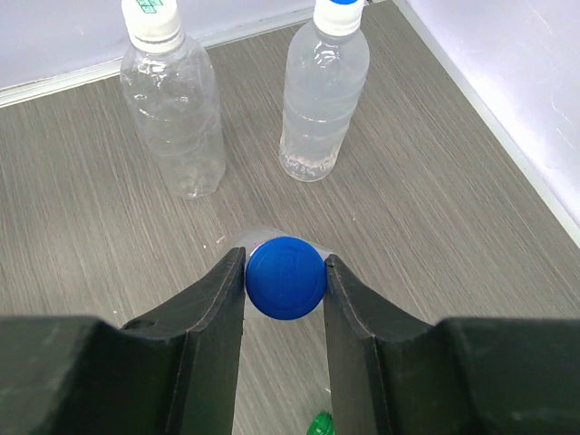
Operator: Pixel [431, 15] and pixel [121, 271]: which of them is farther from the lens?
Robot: pixel [431, 15]
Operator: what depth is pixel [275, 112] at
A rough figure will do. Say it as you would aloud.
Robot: four hundred twenty-six millimetres
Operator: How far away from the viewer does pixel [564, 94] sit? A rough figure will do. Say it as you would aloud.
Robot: three hundred ninety-five millimetres
